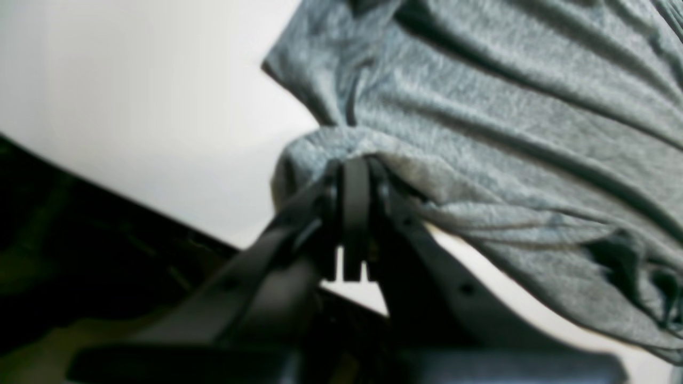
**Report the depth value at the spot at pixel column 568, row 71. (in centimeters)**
around 21.5 cm

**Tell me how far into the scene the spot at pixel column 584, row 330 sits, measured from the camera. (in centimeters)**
around 20.3 cm

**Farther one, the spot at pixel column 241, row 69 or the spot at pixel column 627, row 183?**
the spot at pixel column 627, row 183

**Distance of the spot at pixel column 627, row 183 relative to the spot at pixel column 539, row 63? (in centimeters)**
around 11.6 cm

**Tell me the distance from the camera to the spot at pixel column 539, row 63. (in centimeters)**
around 20.8 cm

